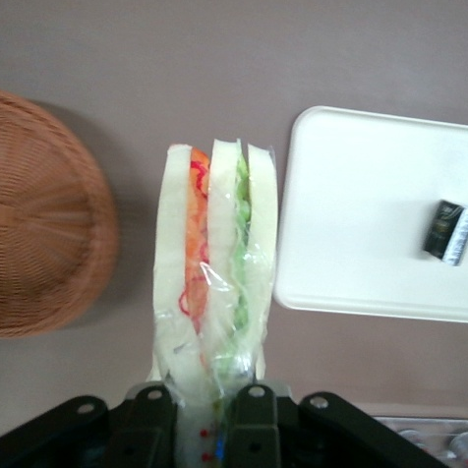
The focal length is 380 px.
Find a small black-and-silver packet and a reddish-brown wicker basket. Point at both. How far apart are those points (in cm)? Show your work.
Small black-and-silver packet: at (451, 233), depth ~ 46.2 cm
Reddish-brown wicker basket: at (13, 206), depth ~ 46.9 cm
Difference across the image ~ 54.0 cm
Depth difference = 46.9 - 46.2 = 0.7 cm
Total distance = sqrt(difference across the image**2 + depth difference**2) = sqrt(54.0**2 + 0.7**2) = 54.0 cm
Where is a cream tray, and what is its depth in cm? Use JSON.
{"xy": [408, 226], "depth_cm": 51.0}
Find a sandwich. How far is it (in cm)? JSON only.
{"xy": [211, 276], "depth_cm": 12.0}
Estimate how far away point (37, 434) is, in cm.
9.6
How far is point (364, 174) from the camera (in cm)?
48.9
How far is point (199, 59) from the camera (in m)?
0.45
